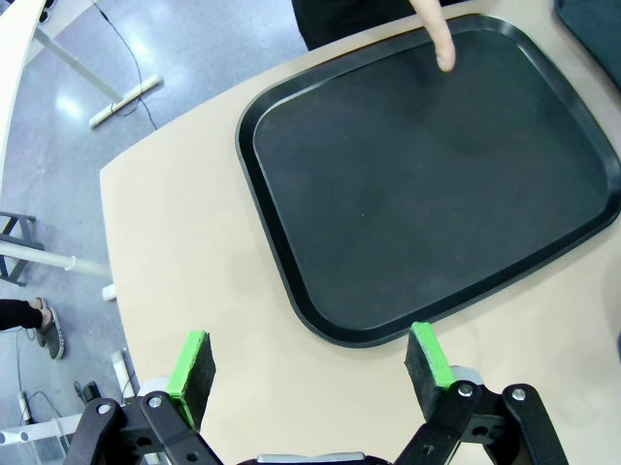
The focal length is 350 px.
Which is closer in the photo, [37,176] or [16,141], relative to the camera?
[37,176]

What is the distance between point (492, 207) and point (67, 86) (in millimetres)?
2605

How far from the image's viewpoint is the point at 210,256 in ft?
1.058

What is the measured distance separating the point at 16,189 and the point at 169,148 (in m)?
2.301

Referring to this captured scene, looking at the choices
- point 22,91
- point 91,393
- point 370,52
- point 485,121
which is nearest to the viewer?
point 485,121

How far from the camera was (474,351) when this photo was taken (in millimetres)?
254

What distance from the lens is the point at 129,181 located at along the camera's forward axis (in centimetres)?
36.7

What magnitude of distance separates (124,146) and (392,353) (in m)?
1.695

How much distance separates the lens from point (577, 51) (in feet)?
0.930

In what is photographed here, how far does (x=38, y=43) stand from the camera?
7.055 feet

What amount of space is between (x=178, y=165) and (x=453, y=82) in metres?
0.298

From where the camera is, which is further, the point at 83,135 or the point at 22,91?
the point at 22,91

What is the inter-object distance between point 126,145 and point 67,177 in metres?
0.470

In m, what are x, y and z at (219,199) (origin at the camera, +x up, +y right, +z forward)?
(0.039, -0.088, 0.334)

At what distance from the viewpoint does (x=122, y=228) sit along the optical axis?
35.4cm

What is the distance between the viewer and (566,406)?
0.222 meters

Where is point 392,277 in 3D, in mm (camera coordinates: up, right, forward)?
(-32, 67, 279)

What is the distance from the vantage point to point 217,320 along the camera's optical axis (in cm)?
30.7

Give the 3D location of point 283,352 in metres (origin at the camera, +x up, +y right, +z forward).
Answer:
(-0.097, -0.022, 0.289)

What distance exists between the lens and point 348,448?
25.8cm

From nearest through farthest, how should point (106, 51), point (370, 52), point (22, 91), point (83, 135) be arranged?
point (370, 52)
point (83, 135)
point (106, 51)
point (22, 91)

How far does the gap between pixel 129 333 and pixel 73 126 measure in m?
2.009

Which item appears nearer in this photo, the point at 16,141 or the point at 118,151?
the point at 118,151
